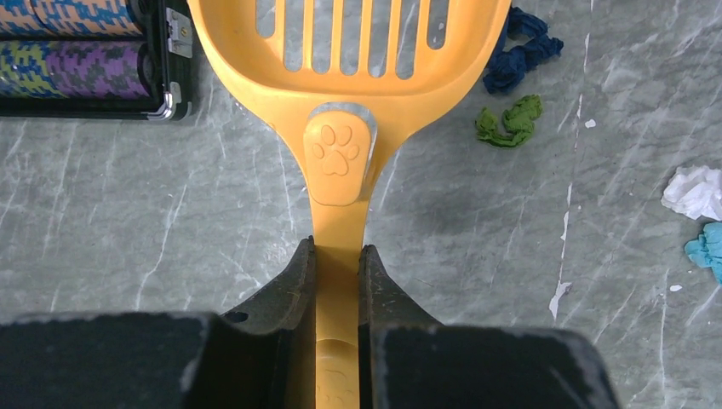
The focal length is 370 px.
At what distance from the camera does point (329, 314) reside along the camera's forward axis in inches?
5.63

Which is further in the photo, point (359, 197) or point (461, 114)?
point (461, 114)

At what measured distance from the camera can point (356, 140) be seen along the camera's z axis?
0.108 metres

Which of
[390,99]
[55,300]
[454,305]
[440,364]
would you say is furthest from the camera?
[55,300]

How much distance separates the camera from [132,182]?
0.308 m

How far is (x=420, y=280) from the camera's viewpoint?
29.6cm

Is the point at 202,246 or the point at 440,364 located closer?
the point at 440,364

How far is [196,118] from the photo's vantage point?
0.292 meters

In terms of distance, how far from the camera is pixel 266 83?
121 millimetres

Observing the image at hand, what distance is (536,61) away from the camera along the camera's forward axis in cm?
24.7

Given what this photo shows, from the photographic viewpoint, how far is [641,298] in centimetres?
28.0

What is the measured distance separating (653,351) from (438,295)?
0.569ft

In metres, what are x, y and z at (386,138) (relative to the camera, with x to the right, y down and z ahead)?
(0.009, -0.023, 0.122)

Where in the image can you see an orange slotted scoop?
(345, 51)

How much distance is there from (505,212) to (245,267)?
215mm

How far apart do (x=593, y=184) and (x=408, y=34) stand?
0.174 meters

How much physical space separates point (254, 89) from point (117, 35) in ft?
0.679

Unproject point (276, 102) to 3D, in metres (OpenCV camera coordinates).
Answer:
(-0.027, -0.034, 0.119)
